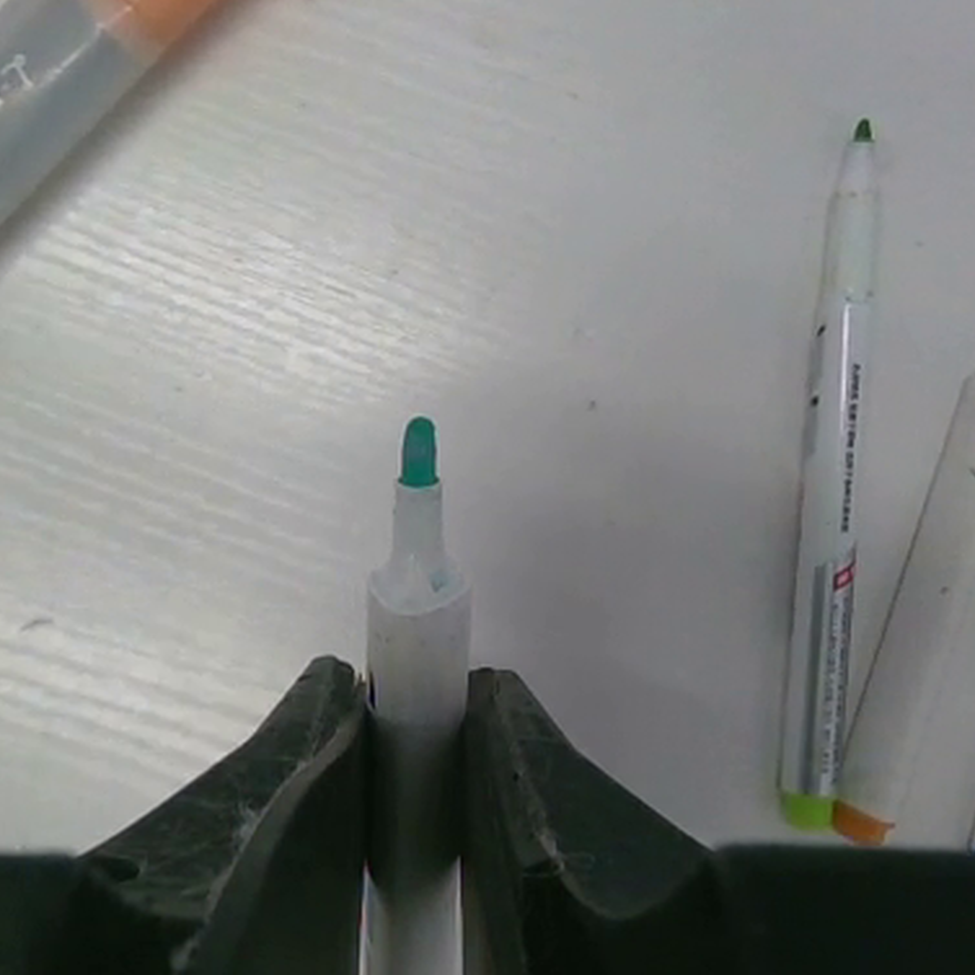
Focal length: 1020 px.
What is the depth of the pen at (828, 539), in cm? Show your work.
Real span ≈ 13.4 cm
Edges: (806, 829), (860, 122)
Apparent span = √((860 - 806)² + (829 - 122)²) = 709 px
Distance = focal length · real span / apparent span = 1020 · 13.4 / 709 = 19.3 cm
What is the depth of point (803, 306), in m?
0.191
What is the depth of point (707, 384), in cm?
19.2
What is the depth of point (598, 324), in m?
0.191
